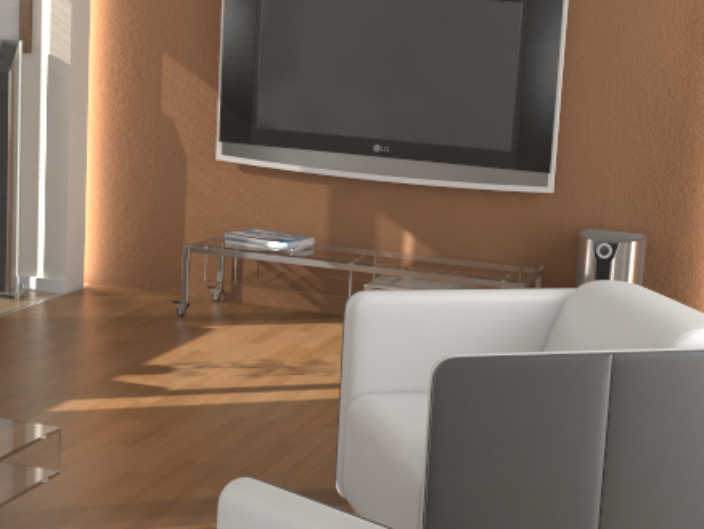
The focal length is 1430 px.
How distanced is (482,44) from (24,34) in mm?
2123

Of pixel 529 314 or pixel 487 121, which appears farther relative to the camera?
pixel 487 121

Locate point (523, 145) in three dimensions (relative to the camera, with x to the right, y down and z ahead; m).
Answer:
(0.75, -0.52, 6.21)

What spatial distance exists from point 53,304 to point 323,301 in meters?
1.21

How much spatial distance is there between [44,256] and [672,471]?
4076mm

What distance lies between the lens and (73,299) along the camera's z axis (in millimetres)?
6742

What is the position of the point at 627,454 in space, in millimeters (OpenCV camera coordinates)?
(681, 470, 3483)

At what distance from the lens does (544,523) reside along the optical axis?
345cm

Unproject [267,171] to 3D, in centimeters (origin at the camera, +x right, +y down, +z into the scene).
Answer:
(-39, -44, 672)

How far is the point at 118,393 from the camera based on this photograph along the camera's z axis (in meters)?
5.26

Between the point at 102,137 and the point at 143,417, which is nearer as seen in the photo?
the point at 143,417

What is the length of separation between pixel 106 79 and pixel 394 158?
4.89ft

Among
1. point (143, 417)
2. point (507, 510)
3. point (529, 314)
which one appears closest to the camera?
point (507, 510)

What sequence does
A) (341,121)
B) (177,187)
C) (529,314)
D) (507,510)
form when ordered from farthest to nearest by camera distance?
(177,187) → (341,121) → (529,314) → (507,510)

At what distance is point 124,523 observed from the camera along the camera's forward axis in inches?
158

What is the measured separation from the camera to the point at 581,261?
602cm

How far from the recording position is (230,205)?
6.81 metres

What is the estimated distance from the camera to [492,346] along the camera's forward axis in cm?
410

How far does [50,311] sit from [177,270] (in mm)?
699

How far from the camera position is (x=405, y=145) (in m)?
6.38

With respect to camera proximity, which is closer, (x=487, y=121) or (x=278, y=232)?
(x=487, y=121)

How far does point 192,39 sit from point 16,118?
86 cm

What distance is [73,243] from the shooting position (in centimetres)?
689
